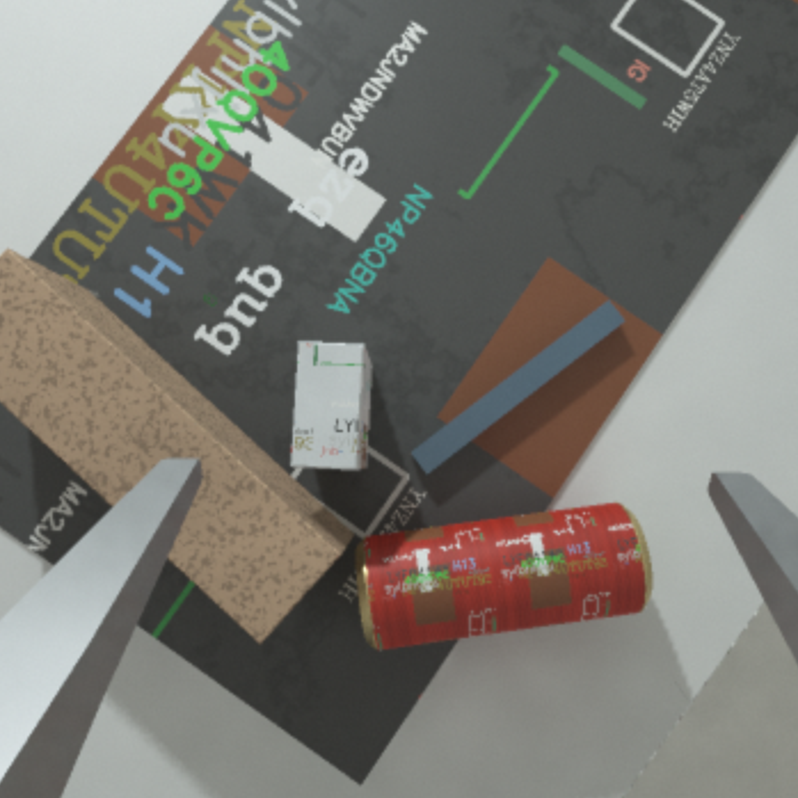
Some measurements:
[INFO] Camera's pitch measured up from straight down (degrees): 5
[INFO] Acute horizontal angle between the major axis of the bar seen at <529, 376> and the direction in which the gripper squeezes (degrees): 39
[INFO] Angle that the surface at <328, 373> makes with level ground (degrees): 0
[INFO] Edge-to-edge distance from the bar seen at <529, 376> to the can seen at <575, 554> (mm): 28
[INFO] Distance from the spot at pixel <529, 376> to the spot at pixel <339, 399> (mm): 112
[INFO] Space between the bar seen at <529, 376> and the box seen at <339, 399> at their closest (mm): 23
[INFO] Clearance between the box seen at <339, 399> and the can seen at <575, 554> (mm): 33
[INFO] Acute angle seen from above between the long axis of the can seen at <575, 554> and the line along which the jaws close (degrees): 9
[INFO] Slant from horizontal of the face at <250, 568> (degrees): 0
